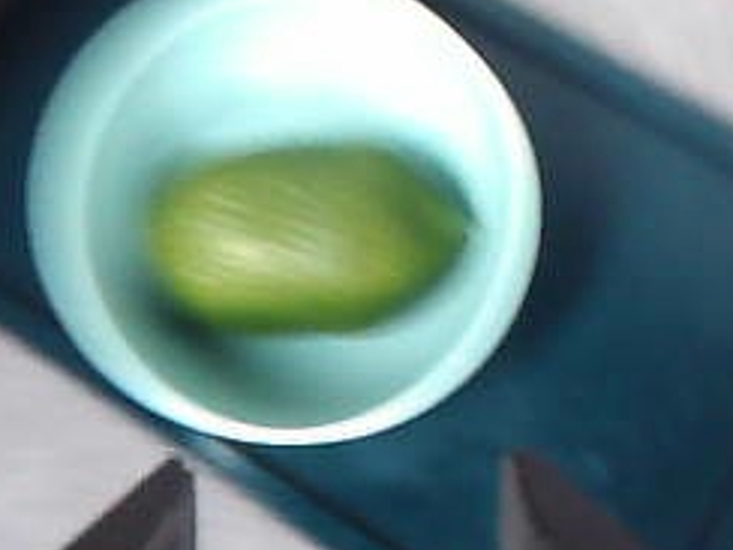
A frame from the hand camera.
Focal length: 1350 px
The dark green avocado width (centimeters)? ~4.7 cm
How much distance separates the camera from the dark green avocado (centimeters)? ~33.8 cm
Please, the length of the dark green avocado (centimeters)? ~8.3 cm
